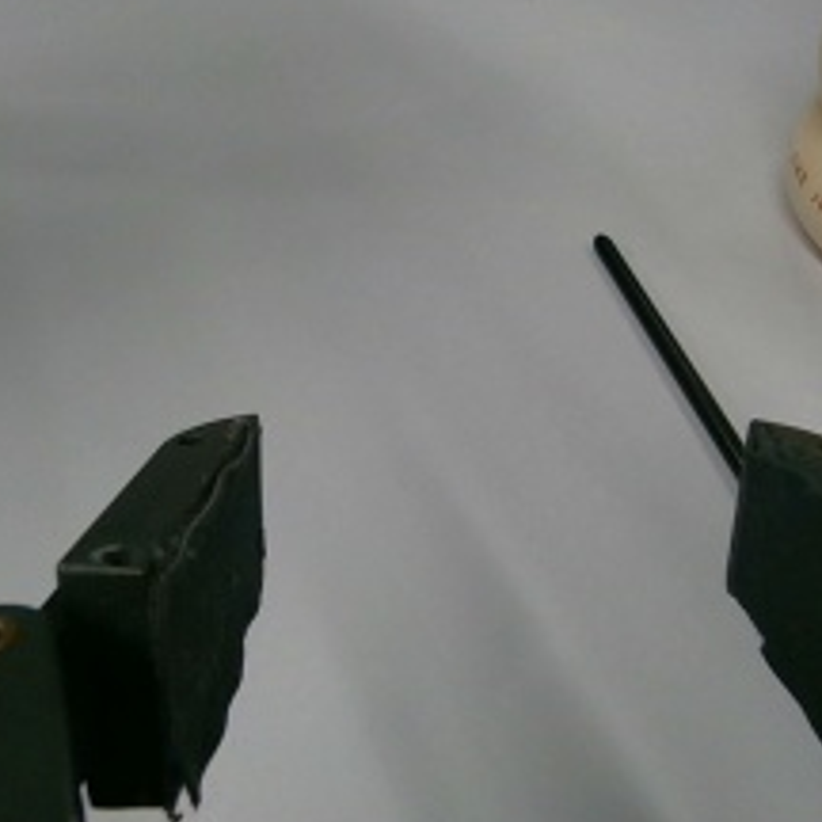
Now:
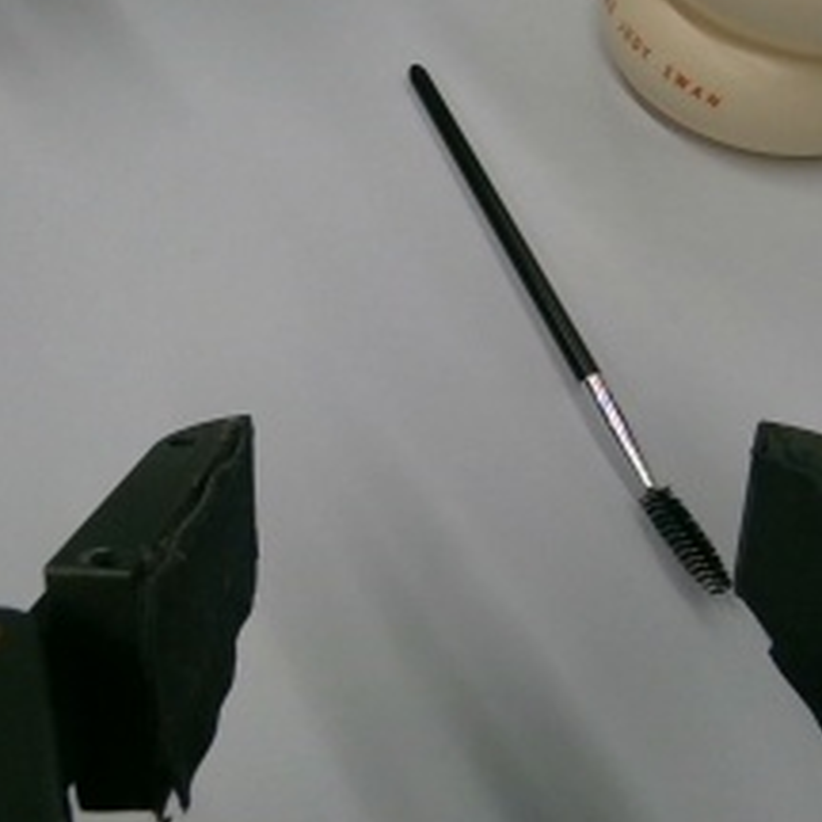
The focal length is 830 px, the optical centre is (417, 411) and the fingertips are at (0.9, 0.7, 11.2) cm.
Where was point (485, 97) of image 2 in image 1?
[673, 265]
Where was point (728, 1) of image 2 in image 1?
out of view
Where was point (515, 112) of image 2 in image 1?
[704, 280]
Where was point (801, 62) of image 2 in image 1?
out of view
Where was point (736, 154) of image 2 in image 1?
out of view
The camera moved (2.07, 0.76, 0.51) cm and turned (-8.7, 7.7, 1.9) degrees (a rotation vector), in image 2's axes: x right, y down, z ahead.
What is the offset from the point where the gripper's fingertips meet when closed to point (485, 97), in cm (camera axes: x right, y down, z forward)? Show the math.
In image 1: (673, 265)
Lens distortion: small
With the camera's turn undone = (673, 265) rotated by (8.7, -7.7, -1.9) degrees = (555, 130)
Parallax in x = 555 - 485 = 70 px
Pixels from centre = 555 - 417 = 138 px
Depth = (focal length × move right - pixels from centre × move ahead) / parallax = (830 × 2.07 - 138 × 0.51) / 70 = (1718.1 - 70.38) / 70 = 1647.72 / 70 = 23.5 cm
Right of the camera = (x - centre x) × depth / focal length = (485 - 417) × 23.5 / 830 = 1.9 cm
Down from the camera = (y - centre y) × depth / focal length = (97 - 411) × 23.5 / 830 = -8.9 cm
From the fingertips = (right, down, depth) - fingertips = (1.9, -8.9, 23.5) - (0.9, 0.7, 11.2) = (1.0, -9.6, 12.3) cm
Would the fingertips close on that exact spot? no
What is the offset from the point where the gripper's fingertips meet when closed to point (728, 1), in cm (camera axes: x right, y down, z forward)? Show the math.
In image 1: out of view, so can't triangulate
Depth ≈ 19.5 cm
Right of the camera = (x - centre x) × depth / focal length = (728 - 417) × 19.5 / 830 = 7.3 cm
Down from the camera = (y - centre y) × depth / focal length = (1 - 411) × 19.5 / 830 = -9.6 cm
From the fingertips = (right, down, depth) - fingertips = (7.3, -9.6, 19.5) - (0.9, 0.7, 11.2) = (6.4, -10.3, 8.3) cm
Would the fingertips close on that exact spot? no
